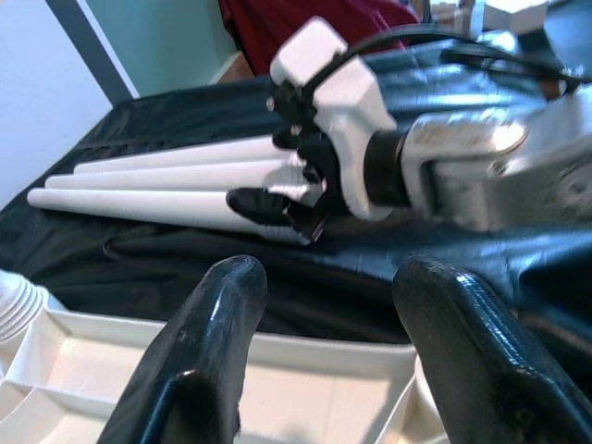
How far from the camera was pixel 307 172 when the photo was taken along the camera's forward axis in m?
0.239

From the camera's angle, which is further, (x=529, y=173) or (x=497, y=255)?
(x=497, y=255)

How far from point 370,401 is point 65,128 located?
2.233 feet

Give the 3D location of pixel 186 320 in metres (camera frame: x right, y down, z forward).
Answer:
(-0.021, 0.018, 0.069)

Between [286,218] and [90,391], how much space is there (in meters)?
0.172

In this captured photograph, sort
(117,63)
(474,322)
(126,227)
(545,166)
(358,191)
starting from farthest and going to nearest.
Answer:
(117,63) → (126,227) → (358,191) → (545,166) → (474,322)

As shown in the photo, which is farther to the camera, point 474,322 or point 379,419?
point 379,419

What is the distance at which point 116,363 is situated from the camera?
0.847 feet

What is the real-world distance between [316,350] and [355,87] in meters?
0.150

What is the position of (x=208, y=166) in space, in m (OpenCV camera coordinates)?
(-0.090, -0.054, 0.368)

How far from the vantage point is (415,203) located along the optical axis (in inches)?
8.29

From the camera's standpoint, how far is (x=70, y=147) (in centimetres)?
65.0

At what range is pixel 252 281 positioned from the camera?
0.092m

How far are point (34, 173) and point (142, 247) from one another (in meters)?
0.376

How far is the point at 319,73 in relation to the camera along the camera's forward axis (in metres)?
0.202

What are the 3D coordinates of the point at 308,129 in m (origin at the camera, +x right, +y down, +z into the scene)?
(0.005, -0.055, 0.223)

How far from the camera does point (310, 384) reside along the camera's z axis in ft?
0.726

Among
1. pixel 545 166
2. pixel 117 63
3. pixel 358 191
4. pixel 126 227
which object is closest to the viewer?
pixel 545 166

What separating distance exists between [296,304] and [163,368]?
200 mm

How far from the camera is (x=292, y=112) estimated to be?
8.43 inches

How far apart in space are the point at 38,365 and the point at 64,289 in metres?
0.092

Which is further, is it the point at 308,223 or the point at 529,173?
the point at 308,223

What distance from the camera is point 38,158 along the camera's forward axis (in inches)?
23.38
